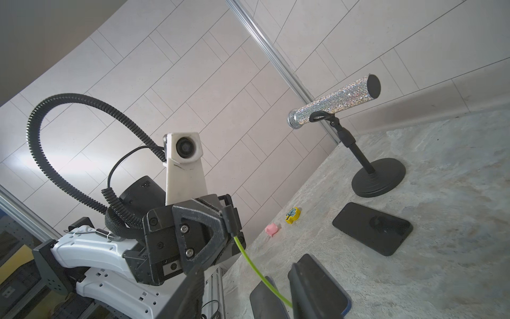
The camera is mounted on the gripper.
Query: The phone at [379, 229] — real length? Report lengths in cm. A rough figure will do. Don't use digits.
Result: Fourteen centimetres.
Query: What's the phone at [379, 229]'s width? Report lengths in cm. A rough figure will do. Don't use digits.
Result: Seven centimetres.
